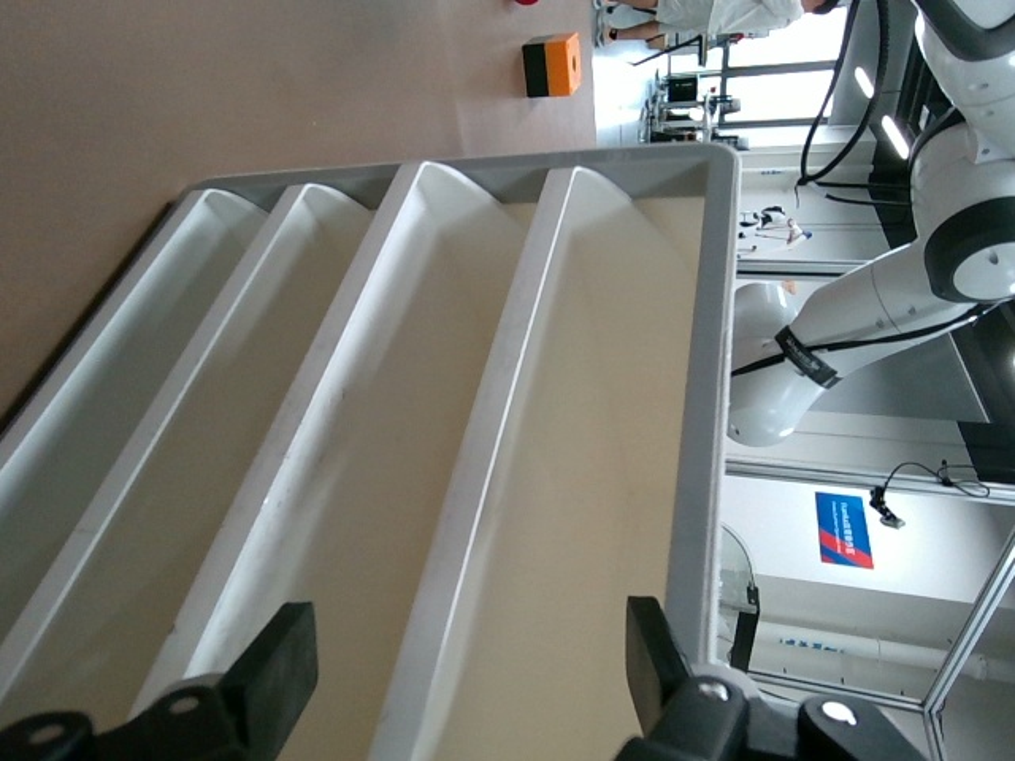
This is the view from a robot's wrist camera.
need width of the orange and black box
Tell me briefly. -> Around 7.8 centimeters across.
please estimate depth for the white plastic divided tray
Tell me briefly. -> Roughly 27.3 centimeters from the viewpoint.
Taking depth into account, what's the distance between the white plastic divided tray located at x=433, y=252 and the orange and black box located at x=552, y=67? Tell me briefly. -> 71.5 centimeters
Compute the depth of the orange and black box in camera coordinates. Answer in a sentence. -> That's 86.3 centimeters.
